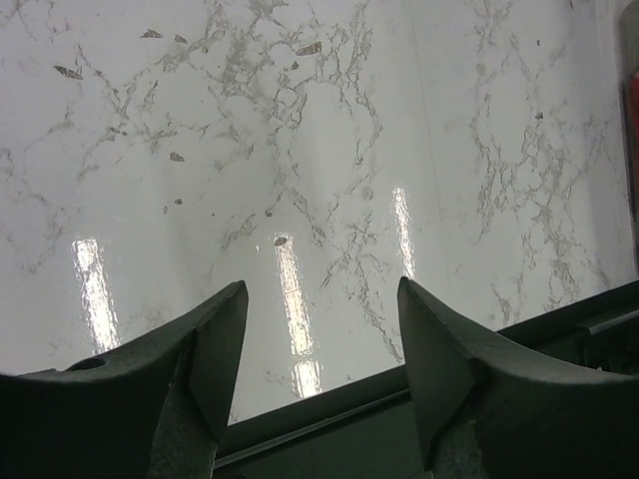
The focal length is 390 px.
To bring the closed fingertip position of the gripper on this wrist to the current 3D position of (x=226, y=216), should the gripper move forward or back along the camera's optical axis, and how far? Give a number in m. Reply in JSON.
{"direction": "forward", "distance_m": 0.161}

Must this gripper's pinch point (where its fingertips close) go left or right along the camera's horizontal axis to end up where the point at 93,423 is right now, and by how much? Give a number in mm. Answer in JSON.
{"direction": "left", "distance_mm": 30}

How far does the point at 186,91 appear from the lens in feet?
0.976

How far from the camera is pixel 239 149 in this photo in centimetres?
31.4

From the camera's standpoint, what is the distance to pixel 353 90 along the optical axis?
1.158 feet

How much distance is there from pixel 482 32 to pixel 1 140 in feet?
1.442

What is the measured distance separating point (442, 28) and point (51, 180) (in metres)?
0.374

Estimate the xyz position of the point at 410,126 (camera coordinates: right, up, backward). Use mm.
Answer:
(83, 111, -377)

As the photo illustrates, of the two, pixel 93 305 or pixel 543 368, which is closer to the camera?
pixel 543 368

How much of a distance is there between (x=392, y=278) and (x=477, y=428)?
0.302m

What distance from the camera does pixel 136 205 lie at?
0.936 feet

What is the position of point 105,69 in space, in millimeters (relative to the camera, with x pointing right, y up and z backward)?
(-157, 123, -276)

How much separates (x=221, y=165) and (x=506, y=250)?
31.4 centimetres

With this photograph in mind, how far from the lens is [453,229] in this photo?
399mm

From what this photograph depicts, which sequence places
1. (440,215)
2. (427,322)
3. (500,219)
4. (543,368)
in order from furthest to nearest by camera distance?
(500,219)
(440,215)
(427,322)
(543,368)

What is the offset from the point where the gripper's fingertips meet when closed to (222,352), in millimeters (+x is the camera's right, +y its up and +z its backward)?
(-28, -14, 35)

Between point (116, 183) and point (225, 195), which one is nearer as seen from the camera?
point (116, 183)

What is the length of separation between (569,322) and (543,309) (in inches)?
2.09

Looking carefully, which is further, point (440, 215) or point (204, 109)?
point (440, 215)

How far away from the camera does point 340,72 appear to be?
0.348 m

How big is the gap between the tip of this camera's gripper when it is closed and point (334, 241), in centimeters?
19.9

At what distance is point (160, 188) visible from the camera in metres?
0.291

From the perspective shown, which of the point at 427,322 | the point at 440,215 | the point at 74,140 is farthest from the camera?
the point at 440,215

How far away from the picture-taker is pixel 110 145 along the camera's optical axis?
0.278m

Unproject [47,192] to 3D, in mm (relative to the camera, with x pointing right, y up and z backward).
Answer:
(-189, 34, -264)

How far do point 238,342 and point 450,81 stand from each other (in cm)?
36.5

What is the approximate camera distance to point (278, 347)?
32.8 cm
